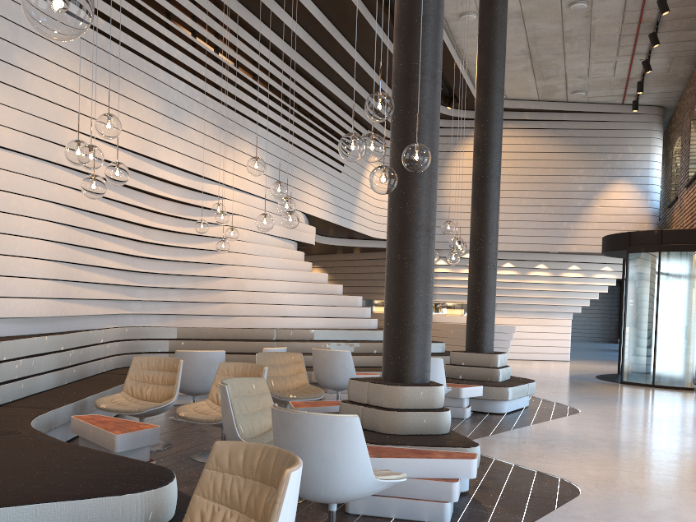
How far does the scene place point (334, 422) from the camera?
11.3 feet

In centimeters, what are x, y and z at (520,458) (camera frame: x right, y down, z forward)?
(150, 171, 623)

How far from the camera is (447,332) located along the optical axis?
18.1m

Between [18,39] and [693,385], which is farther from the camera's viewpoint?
[693,385]

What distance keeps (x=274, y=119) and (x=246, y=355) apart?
3857mm

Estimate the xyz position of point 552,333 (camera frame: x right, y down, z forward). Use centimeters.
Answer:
(530, 189, 1892)

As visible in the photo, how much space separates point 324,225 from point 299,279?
3.69 meters

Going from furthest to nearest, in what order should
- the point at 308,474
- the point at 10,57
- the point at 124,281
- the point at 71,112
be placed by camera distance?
the point at 124,281
the point at 71,112
the point at 10,57
the point at 308,474

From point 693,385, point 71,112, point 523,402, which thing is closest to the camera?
point 71,112

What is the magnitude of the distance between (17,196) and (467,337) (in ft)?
19.3

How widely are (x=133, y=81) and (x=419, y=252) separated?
165 inches

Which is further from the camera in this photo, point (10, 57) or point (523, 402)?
point (523, 402)

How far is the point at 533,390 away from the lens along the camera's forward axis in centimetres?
954

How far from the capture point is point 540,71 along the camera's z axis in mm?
15324

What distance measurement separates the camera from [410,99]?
5570mm

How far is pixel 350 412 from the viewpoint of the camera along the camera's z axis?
18.0 feet

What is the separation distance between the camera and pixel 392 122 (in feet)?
18.6

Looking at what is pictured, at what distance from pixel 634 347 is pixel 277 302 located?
22.0 feet

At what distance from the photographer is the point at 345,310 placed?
11.5 meters

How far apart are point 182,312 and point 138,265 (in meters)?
1.18

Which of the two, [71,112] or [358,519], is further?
[71,112]

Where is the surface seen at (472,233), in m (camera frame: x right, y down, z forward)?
(1.66, -0.36, 9.83)

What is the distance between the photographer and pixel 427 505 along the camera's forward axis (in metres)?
4.25
